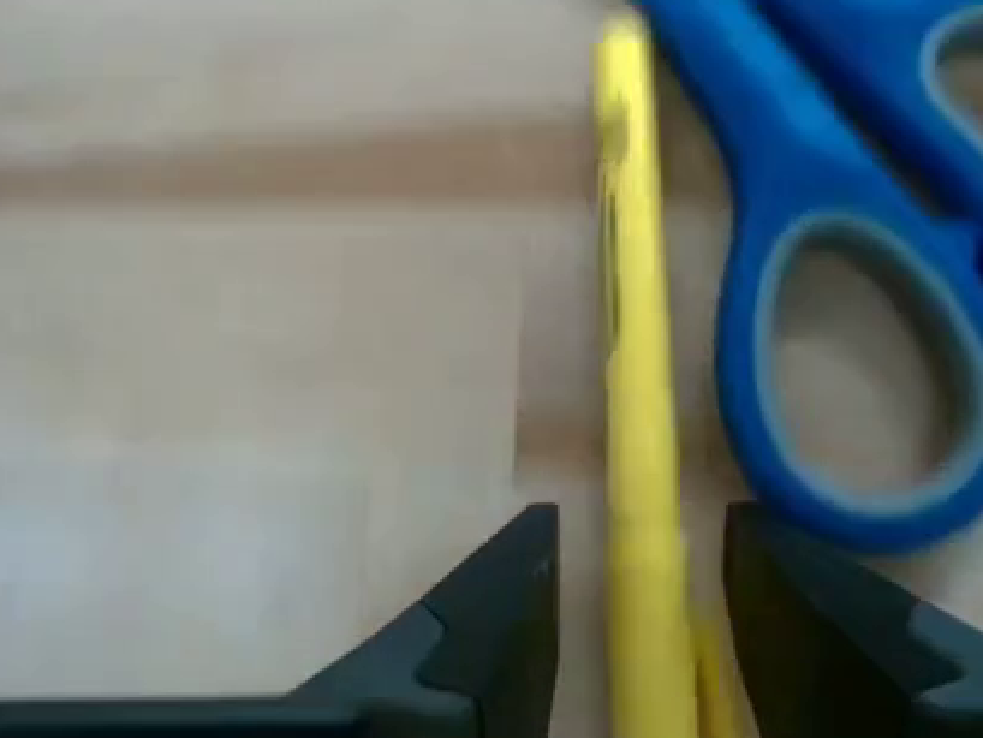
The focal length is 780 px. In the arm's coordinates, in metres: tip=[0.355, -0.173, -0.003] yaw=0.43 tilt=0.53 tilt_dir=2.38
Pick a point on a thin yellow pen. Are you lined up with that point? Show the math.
Thin yellow pen: at (633, 328)
Going straight down, the gripper lands at: (656, 531)
Offset right in the image ≈ -0.002 m
Offset up in the image ≈ 0.027 m
Image right, in the arm's axes = (cos(yaw), sin(yaw)) = (cos(0.43), sin(0.43)) = (0.909, 0.417)
Image up, in the arm's axes = (-sin(yaw), cos(yaw)) = (-0.417, 0.909)
Move = offset right × image right + offset up × image up = -0.002 × (0.909, 0.417) + 0.027 × (-0.417, 0.909) = (-0.013, 0.024) m
Goal = tip + move = (0.355, -0.173) + (-0.013, 0.024) = (0.342, -0.149) m
Length of the move = √((-0.013)² + 0.024²) = 0.027 m
Lined up (within 0.02 m)? 0.027 ≥ 0.02, so no
